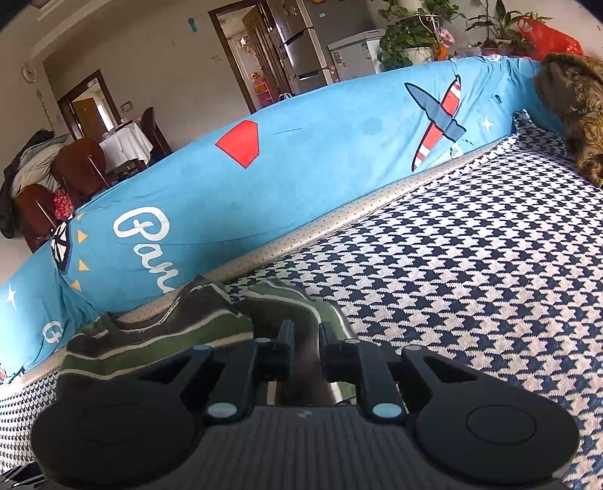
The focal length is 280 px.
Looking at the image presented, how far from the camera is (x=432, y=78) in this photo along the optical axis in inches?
14.11

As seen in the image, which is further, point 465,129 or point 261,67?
point 261,67

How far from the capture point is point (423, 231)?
12.08 inches

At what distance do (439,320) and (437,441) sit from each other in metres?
0.20

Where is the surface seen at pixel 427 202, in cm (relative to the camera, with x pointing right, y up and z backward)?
(16.4, 7.9, -34.3)

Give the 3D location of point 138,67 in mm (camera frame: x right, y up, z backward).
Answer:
(-2296, 2695, -2676)

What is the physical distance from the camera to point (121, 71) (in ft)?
8.53

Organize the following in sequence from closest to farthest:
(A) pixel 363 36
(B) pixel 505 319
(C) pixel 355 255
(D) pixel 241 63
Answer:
(B) pixel 505 319 → (C) pixel 355 255 → (A) pixel 363 36 → (D) pixel 241 63

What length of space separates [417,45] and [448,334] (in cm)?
155.7

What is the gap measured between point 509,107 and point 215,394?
0.63 metres

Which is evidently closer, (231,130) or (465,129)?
(231,130)

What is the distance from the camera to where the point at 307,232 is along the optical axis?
0.37 m

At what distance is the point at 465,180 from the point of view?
35.0 centimetres

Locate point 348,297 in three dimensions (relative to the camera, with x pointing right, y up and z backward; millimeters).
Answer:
(44, -36, -277)

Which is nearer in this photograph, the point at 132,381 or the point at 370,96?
the point at 132,381

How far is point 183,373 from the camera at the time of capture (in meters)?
0.07

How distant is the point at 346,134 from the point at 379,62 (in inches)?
56.70

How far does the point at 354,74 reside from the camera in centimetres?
158.7

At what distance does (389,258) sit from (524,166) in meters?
0.31

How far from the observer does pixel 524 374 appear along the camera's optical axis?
0.15 m

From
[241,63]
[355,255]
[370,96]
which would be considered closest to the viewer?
[355,255]

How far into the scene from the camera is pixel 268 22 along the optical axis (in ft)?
9.73

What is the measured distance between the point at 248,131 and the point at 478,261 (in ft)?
1.06
